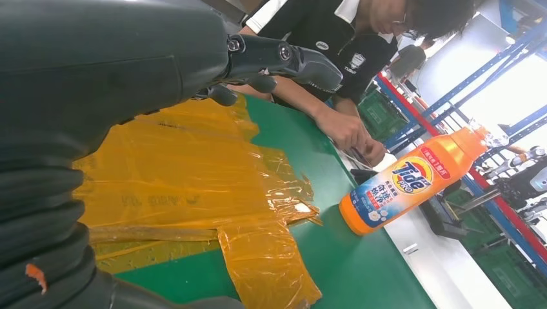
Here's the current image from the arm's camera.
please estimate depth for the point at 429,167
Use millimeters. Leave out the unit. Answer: 456
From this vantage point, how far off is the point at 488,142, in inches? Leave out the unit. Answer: 16.9
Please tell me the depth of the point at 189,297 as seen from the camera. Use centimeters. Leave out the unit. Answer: 26.9
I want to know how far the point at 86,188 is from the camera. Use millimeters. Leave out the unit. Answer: 267
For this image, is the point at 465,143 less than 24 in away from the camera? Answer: yes
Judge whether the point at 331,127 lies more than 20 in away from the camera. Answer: yes
